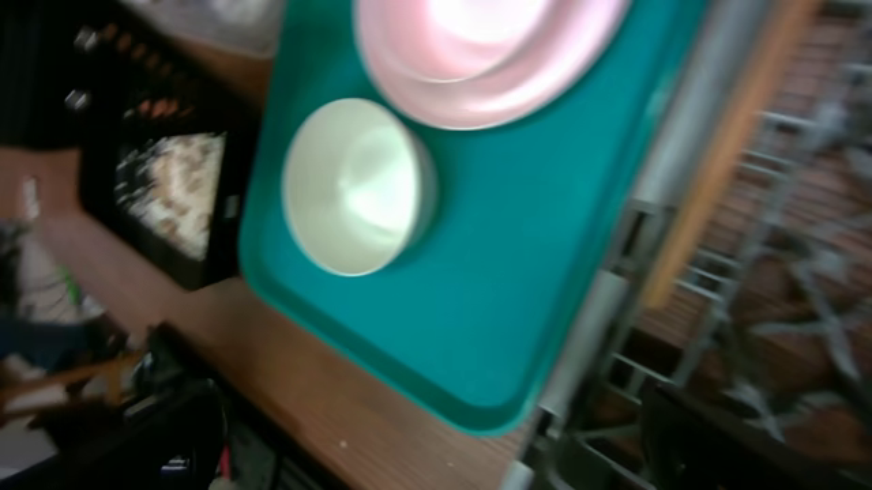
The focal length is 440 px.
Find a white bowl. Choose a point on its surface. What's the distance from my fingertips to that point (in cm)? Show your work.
Where the fingertips would meet: pixel (431, 405), depth: about 9.5 cm
White bowl: pixel (359, 178), depth: about 34.5 cm
Ahead = object depth - fingertip depth = 34.5 - 9.5 = 25.0 cm
Right of the fingertips: about -5.7 cm
Down from the fingertips: about -8.5 cm
Total distance = sqrt(ahead^2 + right^2 + down^2) = sqrt(25.0^2 + (-5.7)^2 + (-8.5)^2) = 27.0 cm
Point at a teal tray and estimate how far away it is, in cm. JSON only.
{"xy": [450, 321], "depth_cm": 32.0}
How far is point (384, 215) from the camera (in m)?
0.339
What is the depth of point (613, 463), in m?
0.256
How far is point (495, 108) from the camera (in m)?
0.278
